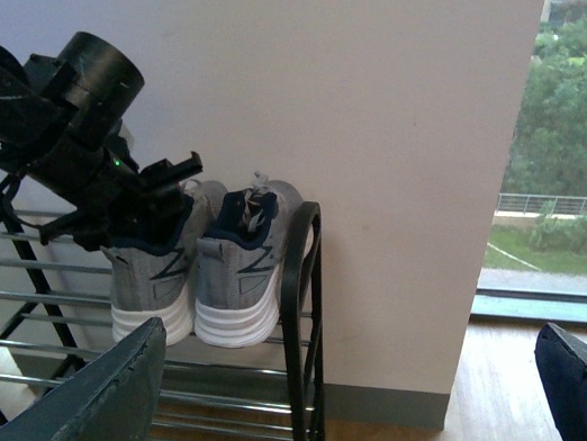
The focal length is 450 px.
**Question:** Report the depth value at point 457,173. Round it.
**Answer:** 56 cm.

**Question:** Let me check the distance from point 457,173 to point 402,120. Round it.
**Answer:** 10 cm.

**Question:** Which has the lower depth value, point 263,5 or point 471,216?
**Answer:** Point 263,5.

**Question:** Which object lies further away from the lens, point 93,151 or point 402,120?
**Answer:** Point 402,120.

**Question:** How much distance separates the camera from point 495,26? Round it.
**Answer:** 47 cm.

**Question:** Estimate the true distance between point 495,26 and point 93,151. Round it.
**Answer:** 42 cm.

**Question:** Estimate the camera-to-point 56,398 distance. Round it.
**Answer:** 7 cm.

